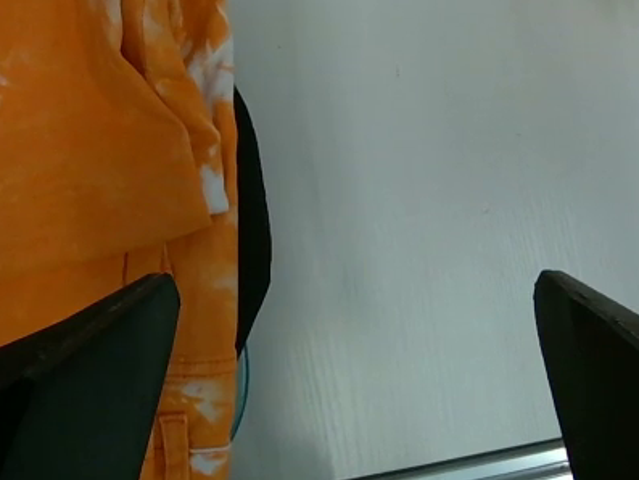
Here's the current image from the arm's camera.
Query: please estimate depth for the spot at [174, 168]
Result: ~30.9 cm
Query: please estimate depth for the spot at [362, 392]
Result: ~43.6 cm
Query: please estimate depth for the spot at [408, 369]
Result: ~43.9 cm
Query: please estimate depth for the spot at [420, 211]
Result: ~44.2 cm
